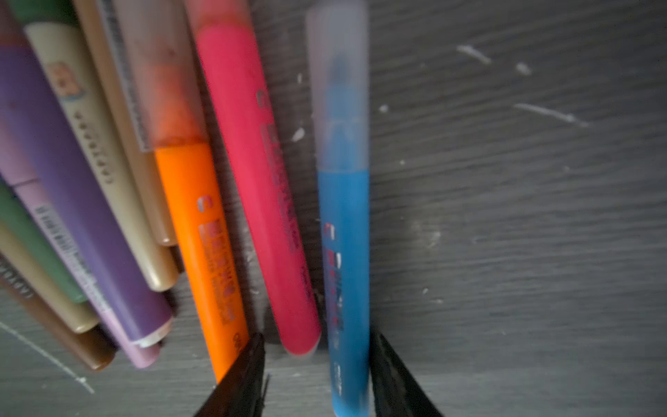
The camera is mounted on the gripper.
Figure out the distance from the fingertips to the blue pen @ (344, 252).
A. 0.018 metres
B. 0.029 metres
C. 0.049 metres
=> C
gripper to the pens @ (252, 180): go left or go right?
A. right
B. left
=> B
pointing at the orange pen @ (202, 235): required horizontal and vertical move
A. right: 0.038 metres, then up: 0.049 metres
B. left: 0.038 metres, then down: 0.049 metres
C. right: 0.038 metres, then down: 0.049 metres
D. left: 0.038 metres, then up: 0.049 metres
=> D
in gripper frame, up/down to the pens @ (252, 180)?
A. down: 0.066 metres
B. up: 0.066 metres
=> B
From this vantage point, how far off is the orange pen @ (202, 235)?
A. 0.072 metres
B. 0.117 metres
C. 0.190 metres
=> A
